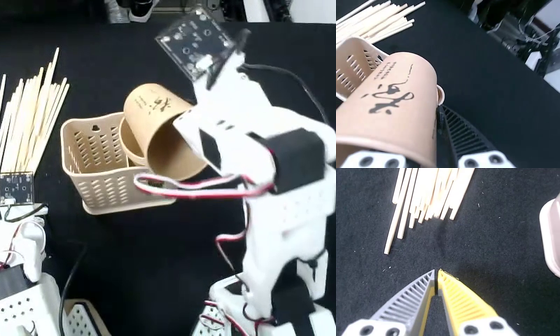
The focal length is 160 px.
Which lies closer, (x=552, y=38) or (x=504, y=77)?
(x=504, y=77)

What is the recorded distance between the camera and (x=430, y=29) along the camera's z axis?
1.388ft

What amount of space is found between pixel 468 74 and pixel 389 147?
13.79 inches

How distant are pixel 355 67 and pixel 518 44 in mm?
1314

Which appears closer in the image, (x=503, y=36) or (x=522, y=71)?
(x=522, y=71)

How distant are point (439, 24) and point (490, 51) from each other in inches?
6.43

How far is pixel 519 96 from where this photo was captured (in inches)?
17.02

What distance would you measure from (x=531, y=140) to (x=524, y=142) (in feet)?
0.077

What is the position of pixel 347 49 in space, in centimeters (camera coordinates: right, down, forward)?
(-14.1, -4.5, 22.8)

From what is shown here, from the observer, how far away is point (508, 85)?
1.426ft

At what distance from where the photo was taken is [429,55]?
398 mm

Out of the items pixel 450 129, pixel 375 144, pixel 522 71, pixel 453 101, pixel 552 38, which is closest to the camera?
pixel 375 144

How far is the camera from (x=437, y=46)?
1.356 ft

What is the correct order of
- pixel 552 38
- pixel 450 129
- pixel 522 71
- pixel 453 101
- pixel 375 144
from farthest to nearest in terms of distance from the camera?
pixel 552 38 → pixel 522 71 → pixel 453 101 → pixel 450 129 → pixel 375 144

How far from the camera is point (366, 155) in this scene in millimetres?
74

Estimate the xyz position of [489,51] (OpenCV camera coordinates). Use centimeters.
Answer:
(12.4, -8.4, 45.2)

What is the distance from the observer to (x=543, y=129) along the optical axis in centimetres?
42.2

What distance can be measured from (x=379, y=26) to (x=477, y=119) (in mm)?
322

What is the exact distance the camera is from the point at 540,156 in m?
0.393

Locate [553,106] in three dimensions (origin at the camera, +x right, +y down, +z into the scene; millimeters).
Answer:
(306, 71, 453)

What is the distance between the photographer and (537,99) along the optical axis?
0.445 m

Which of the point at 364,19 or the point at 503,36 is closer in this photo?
the point at 364,19

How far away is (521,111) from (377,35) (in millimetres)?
409
